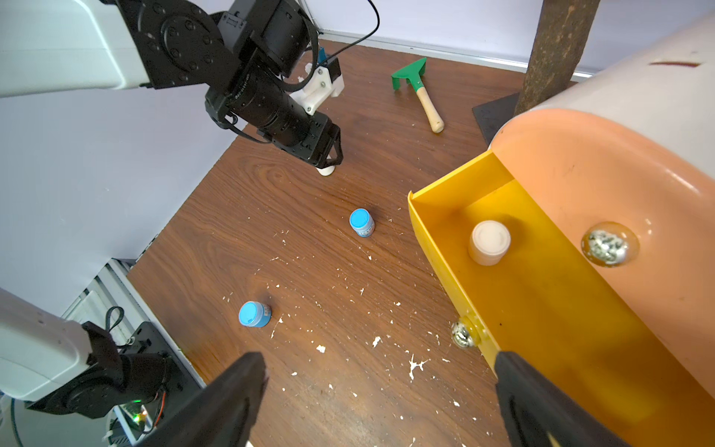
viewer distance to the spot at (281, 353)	38 cm
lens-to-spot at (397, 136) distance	50 cm
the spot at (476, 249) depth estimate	25 cm
